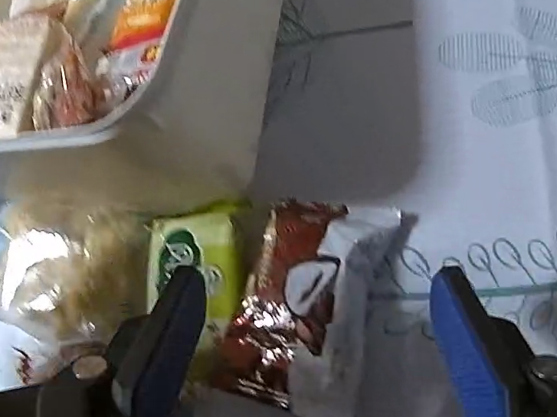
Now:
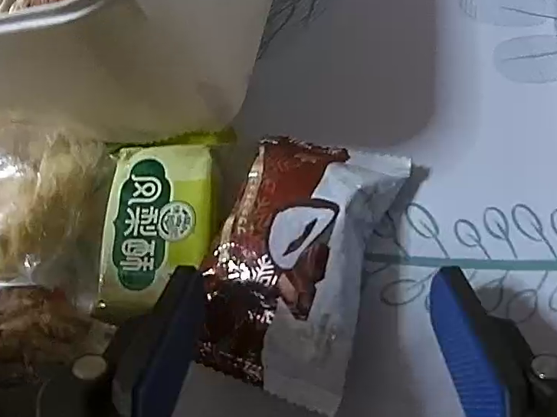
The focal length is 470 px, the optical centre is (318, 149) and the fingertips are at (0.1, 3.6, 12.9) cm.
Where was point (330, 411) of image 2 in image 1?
out of view
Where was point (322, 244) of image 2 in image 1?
[329, 292]
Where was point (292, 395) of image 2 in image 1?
out of view
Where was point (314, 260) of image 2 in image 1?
[323, 306]
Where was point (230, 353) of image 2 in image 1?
[262, 385]
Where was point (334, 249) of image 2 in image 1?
[339, 296]
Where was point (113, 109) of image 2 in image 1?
[143, 190]
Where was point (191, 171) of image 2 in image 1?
[217, 237]
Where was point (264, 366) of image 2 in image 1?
[291, 395]
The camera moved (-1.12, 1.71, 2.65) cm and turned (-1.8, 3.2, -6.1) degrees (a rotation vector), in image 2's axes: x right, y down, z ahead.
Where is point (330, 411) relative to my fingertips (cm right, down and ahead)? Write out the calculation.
Same point in image 1: out of view, so can't triangulate
Depth: about 11.9 cm
Right of the camera: about 0.3 cm
Down from the camera: about 7.5 cm
From the fingertips = (right, down, depth) - fingertips = (0.3, 7.5, 11.9) - (0.1, 3.6, 12.9) = (0.2, 3.9, -1.0) cm
Is that point where the fingertips would close? no
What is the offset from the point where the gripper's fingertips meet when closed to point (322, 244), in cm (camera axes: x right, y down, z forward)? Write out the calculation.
Same point in image 1: (329, 292)
Lens distortion: small
Corrected for the turn = (329, 292) rotated by (1.8, -3.2, 6.1) degrees = (288, 275)
Parallax in x = 288 - 322 = -34 px
Pixels from centre = 288 - 318 = -30 px
Depth = (focal length * move right - pixels from centre * move ahead) / parallax = (470 * (-1.12) - (-30) * 2.65) / (-34) = (-526.4 - (-79.5)) / (-34) = -446.9 / (-34) = 13.1 cm
Right of the camera = (x - centre x) * depth / focal length = (322 - 318) * 13.1 / 470 = 0.1 cm
Down from the camera = (y - centre y) * depth / focal length = (244 - 149) * 13.1 / 470 = 2.6 cm
From the fingertips = (right, down, depth) - fingertips = (0.1, 2.6, 13.1) - (0.1, 3.6, 12.9) = (0.0, -1.0, 0.2) cm
Is that point where the fingertips would close? yes
